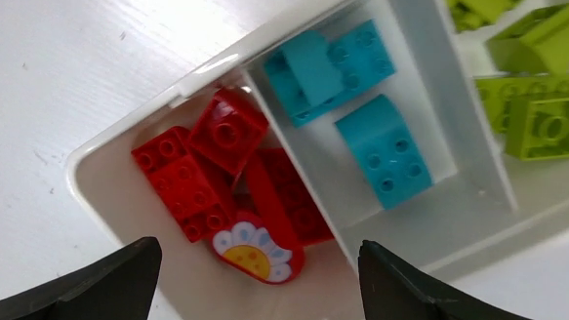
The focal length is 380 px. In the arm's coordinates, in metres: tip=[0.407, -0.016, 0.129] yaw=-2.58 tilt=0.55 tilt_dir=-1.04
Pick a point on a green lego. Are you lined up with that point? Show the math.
Green lego: at (541, 43)
Going straight down, the gripper lands at: (256, 194)
Offset right in the image ≈ 0.140 m
Offset up in the image ≈ 0.081 m
Image right, in the arm's axes = (cos(yaw), sin(yaw)) = (cos(-2.58), sin(-2.58)) = (-0.846, -0.533)
Image up, in the arm's axes = (-sin(yaw), cos(yaw)) = (0.533, -0.846)
Move = offset right × image right + offset up × image up = 0.140 × (-0.846, -0.533) + 0.081 × (0.533, -0.846) = (-0.075, -0.143) m
Goal = tip + move = (0.407, -0.016) + (-0.075, -0.143) = (0.332, -0.159) m
Distance to move = √((-0.075)² + (-0.143)²) = 0.161 m
Lined up (within 0.02 m)? 0.161 ≥ 0.02, so no
